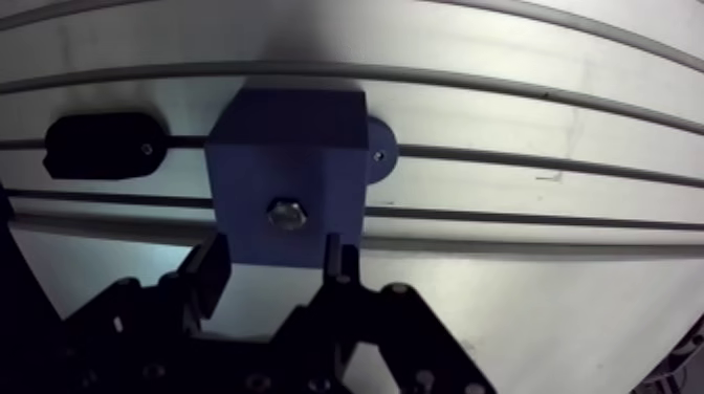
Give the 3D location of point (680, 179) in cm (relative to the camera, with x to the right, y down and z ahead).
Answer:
(29.1, -2.5, 26.1)

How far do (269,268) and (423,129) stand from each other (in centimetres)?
15.6

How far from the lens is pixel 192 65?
22.1 cm

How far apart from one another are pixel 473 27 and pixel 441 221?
0.139 meters

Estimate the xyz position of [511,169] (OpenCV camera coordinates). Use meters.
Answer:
(0.111, -0.026, 0.256)

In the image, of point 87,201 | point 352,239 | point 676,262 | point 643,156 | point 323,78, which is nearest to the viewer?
point 352,239

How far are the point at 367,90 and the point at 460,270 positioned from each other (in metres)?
0.159

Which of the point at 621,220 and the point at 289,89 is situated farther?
the point at 621,220

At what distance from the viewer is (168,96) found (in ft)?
0.746

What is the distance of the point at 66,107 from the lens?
0.744ft

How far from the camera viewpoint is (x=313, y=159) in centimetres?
17.6

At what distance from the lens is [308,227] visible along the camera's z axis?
0.651 feet

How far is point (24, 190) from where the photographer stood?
0.902 ft

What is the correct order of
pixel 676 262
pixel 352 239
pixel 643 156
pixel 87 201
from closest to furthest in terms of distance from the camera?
pixel 352 239 → pixel 643 156 → pixel 87 201 → pixel 676 262

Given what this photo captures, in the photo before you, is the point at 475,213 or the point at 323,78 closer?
the point at 323,78

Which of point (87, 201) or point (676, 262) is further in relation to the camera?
point (676, 262)

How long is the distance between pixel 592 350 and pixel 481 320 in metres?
0.183

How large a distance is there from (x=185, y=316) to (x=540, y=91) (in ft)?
0.767

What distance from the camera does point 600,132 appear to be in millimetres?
236

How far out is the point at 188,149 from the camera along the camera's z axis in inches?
9.84

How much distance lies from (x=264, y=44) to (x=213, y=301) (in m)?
0.142

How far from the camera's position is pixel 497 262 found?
296 mm

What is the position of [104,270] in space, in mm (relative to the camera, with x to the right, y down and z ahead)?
(-218, 56, 308)
